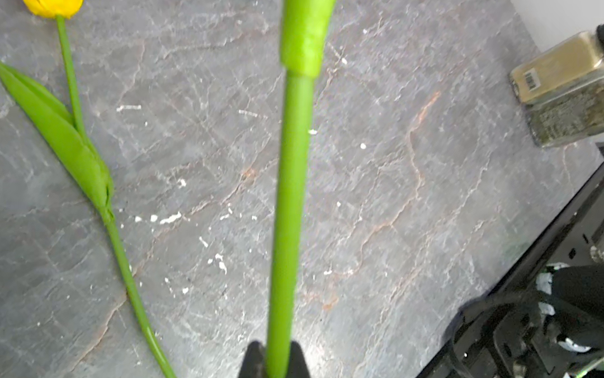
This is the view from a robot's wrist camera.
1. How far is the spice jars at 566,66 to pixel 547,251?
18.4 cm
2. How distant is pixel 491,237 from pixel 529,117?
16.8 cm
3. From the camera, how far is the spice jars at 566,66?
41.2 cm
4. Pick the farther one: pixel 547,251 or pixel 349,64.
pixel 547,251
5. Give me the range from the camera to pixel 529,117.
45.5 cm
